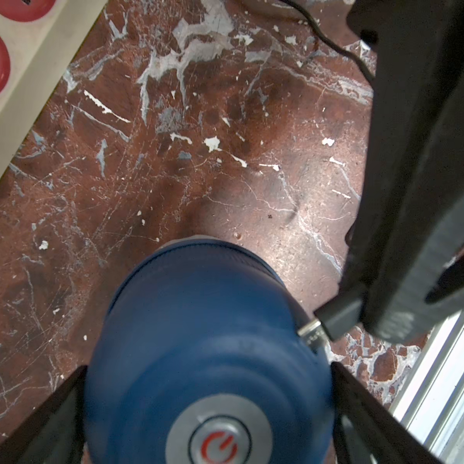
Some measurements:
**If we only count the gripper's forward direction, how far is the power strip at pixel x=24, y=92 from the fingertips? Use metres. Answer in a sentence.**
Only counting the approach direction, the power strip at pixel x=24, y=92 is forward of the fingertip plane by 0.095 metres.

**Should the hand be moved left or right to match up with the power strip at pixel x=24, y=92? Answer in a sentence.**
To reach the power strip at pixel x=24, y=92, the hand has to go left.

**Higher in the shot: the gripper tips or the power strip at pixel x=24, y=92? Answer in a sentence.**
In the shot, the power strip at pixel x=24, y=92 appears higher than the gripper tips.

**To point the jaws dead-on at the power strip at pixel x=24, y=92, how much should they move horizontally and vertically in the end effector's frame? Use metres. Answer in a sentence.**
The alignment correction needed for the power strip at pixel x=24, y=92 in the gripper's own frame is 0.097 metres to the left and 0.087 metres up.

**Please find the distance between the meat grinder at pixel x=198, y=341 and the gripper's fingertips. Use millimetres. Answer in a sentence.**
The Euclidean distance from the gripper fingertips to the meat grinder at pixel x=198, y=341 is 34 millimetres.

